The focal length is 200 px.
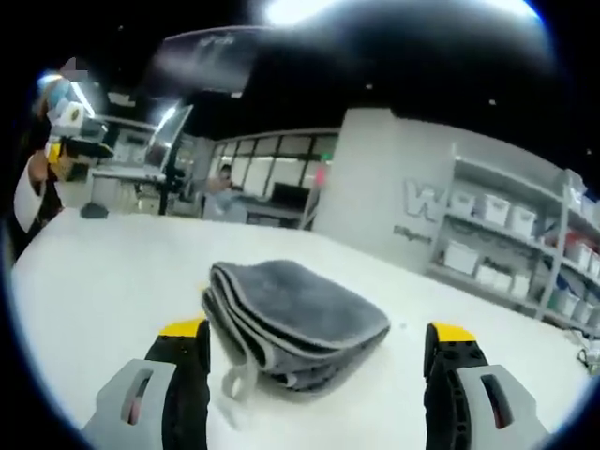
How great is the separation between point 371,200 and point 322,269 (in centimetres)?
236.3

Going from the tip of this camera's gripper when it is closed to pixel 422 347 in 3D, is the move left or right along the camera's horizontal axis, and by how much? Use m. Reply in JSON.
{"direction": "right", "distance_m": 0.157}

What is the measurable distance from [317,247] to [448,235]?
210.7 cm

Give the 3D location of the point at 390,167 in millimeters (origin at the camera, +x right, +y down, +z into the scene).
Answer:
(1083, -929, 2526)

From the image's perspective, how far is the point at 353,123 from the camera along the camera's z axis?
2768mm

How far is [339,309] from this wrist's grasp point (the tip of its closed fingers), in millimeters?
73

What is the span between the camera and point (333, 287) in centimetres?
25.0

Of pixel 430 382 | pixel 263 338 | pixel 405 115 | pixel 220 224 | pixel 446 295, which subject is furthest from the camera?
pixel 405 115

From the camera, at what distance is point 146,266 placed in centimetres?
23.2

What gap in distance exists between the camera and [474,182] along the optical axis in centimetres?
179.9

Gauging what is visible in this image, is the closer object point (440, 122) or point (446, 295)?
point (446, 295)

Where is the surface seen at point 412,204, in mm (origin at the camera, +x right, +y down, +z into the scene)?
(1300, -379, 2367)

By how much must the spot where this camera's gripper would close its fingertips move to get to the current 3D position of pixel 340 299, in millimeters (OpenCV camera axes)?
(21, 21, 92)

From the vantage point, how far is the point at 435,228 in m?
2.179

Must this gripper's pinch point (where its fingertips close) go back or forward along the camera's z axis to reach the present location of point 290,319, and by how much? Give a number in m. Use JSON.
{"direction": "forward", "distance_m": 0.032}

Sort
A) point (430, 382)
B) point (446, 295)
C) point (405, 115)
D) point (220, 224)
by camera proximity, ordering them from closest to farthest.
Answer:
point (430, 382), point (446, 295), point (220, 224), point (405, 115)

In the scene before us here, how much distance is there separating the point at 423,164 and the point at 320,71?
2.026 meters

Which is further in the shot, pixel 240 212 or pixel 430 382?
pixel 240 212

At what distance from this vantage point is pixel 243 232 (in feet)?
2.233

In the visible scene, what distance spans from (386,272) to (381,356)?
0.498m

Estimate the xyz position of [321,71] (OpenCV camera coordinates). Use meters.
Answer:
(0.119, -2.413, 2.229)

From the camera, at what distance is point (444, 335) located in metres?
0.082

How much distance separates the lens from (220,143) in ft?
18.034

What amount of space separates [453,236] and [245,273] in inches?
101.14

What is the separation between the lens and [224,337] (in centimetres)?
17.2

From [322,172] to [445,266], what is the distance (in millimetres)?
2065

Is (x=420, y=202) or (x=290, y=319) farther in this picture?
(x=420, y=202)
